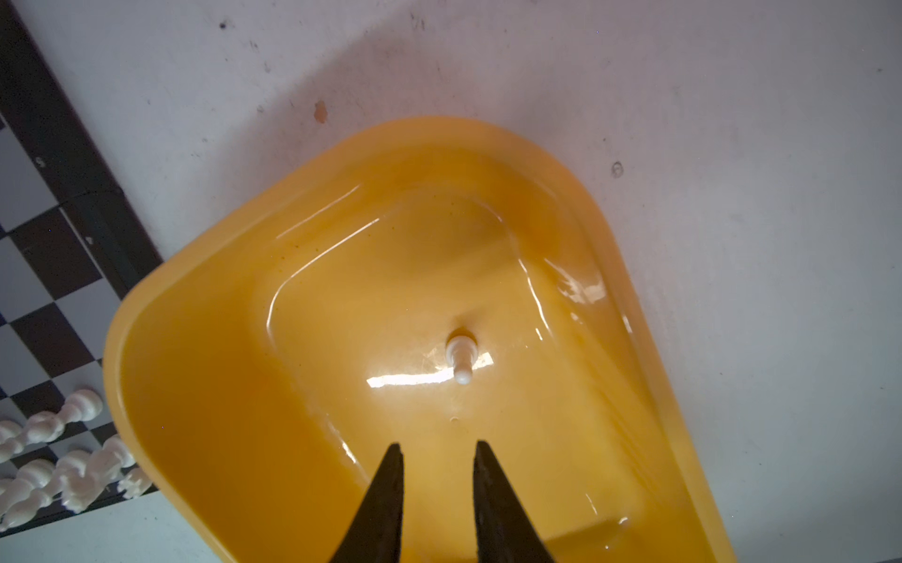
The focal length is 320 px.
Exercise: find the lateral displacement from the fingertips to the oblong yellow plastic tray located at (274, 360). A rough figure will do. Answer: 8 cm to the left
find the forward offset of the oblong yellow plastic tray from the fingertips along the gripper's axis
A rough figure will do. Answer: 7 cm
